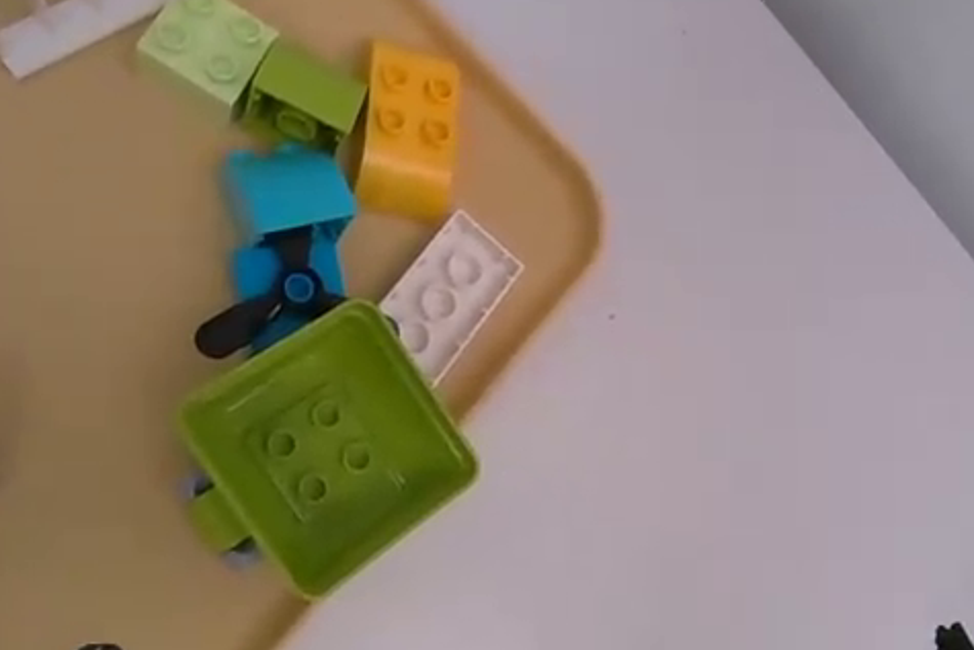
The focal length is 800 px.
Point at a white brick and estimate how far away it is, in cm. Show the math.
Location: (454, 296)
Opposite edges: (410, 265), (483, 324)
Apparent size = √((483 - 410)² + (324 - 265)²) = 94 px
Actual size ≈ 3.4 cm
Distance = focal length × actual size / apparent size = 800 × 3.4 / 94 = 28.9 cm
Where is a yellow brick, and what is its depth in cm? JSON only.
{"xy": [409, 128], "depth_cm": 27.6}
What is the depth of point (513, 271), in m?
0.298
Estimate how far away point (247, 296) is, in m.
0.246
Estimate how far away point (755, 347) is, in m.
0.351
